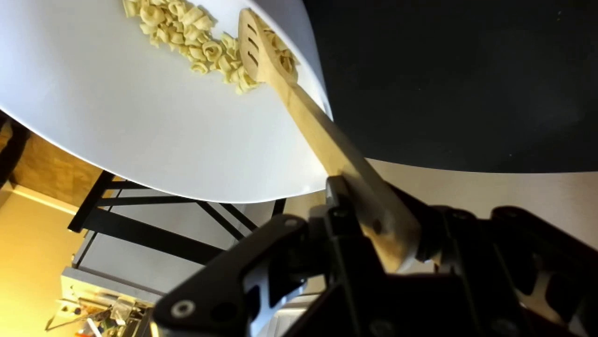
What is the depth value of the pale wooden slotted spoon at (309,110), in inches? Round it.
Estimated at 8 in.
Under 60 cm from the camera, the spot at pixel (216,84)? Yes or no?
Yes
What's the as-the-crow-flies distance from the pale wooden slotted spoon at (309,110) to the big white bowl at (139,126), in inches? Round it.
It's about 10 in.
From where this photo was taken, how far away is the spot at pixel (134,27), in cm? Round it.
About 37 cm.
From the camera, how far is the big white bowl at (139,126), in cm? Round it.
That's 38 cm.
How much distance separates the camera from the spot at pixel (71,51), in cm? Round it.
33 cm.
